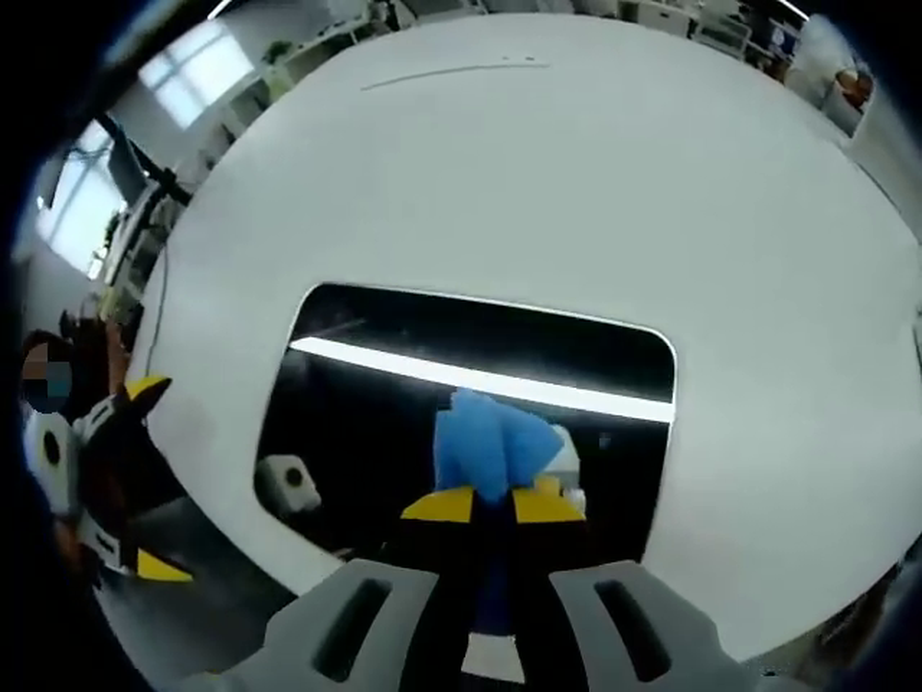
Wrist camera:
Q1. Before I do anything, I need to know how wide the blue cleaning cloth near (491,446) is. Use cm.
A1. Roughly 4.5cm.

Q2. How far away from the viewer does the blue cleaning cloth near (491,446) sit? Use cm.
A2. Approximately 10.8cm.

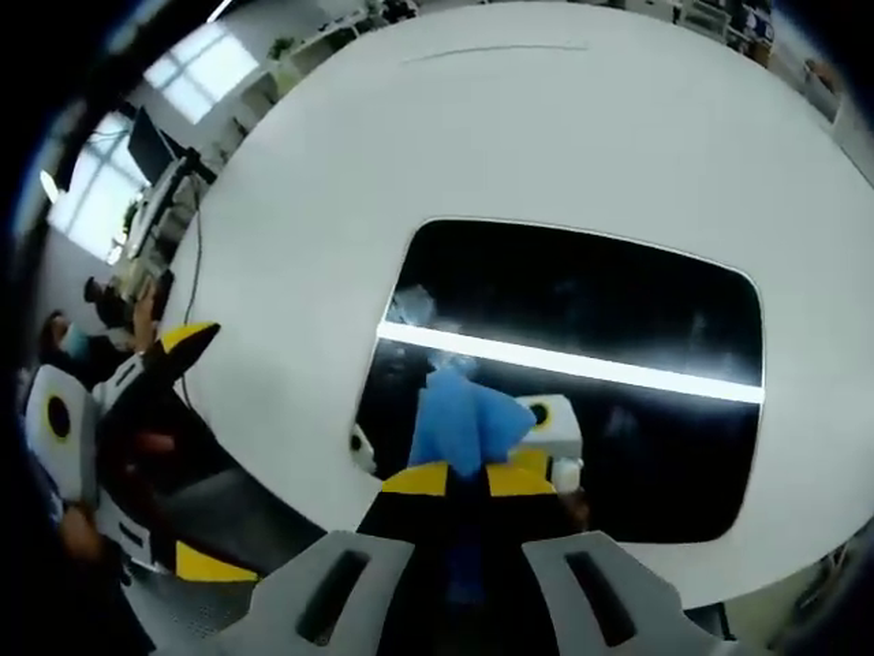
Q3. How far away from the viewer does the blue cleaning cloth near (469,424) sit? Use cm.
A3. Approximately 10.8cm.

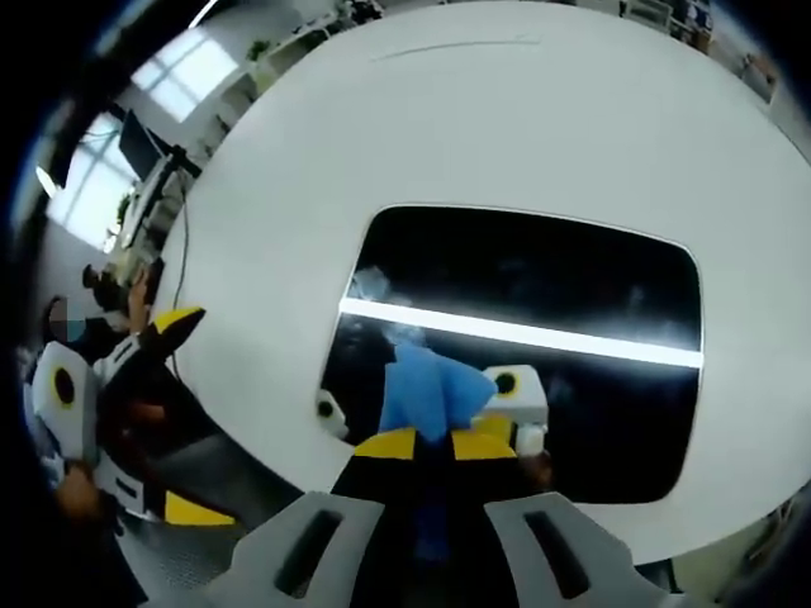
Q4. How far away from the viewer does the blue cleaning cloth near (435,393) sit? Use cm.
A4. Approximately 10.8cm.

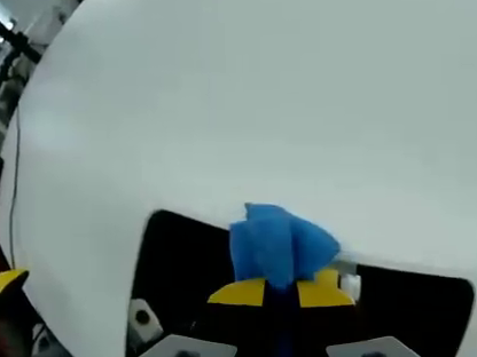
Q5. How far away from the viewer does the blue cleaning cloth near (276,245) sit? Use cm.
A5. Approximately 11.0cm.

